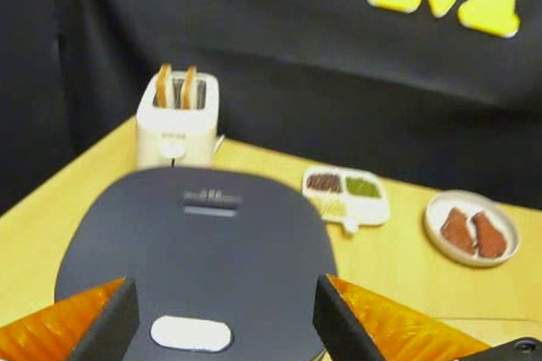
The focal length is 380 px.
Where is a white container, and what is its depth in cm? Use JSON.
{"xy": [176, 132], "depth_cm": 52.7}
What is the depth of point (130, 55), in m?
0.85
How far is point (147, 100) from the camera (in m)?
0.59
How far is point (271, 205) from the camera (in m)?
0.32
